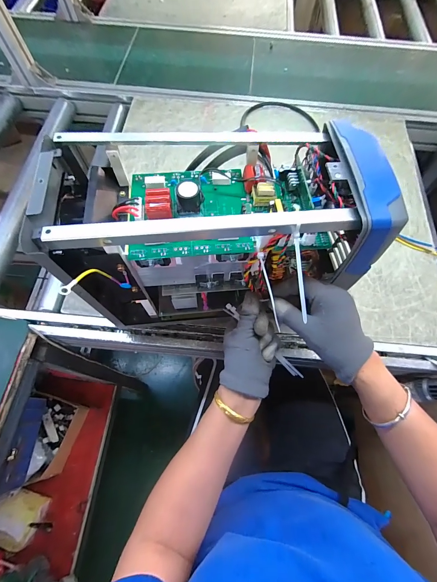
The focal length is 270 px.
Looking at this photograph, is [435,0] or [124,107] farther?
[435,0]

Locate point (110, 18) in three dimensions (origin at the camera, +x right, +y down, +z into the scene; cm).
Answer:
(-34.6, -88.0, 93.9)

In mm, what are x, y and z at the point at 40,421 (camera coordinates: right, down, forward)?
(-441, 328, 663)

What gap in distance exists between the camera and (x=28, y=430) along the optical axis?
61.5 cm

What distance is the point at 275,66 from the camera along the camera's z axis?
0.813 meters

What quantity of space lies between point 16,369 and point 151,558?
0.326 metres

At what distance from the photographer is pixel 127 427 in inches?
43.03

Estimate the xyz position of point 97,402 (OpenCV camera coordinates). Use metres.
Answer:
(-0.343, 0.323, 0.757)

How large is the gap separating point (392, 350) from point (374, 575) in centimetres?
32.2

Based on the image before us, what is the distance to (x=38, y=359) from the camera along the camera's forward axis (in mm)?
468

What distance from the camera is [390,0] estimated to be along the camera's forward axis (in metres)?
1.191

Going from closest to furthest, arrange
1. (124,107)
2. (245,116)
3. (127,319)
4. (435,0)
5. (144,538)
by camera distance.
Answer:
(144,538), (127,319), (245,116), (124,107), (435,0)

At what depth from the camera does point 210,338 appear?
0.455 meters

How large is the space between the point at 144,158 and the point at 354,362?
608 millimetres

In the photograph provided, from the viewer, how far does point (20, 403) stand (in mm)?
424

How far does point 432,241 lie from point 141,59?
914 mm

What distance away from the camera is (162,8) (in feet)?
3.167

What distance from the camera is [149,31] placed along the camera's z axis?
897 millimetres

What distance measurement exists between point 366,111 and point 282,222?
63.8cm

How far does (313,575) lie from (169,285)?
34.2 cm

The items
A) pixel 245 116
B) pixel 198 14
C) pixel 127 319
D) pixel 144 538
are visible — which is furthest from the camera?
pixel 198 14

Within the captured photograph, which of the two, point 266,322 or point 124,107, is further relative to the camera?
point 124,107

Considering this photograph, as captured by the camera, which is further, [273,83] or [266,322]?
[273,83]
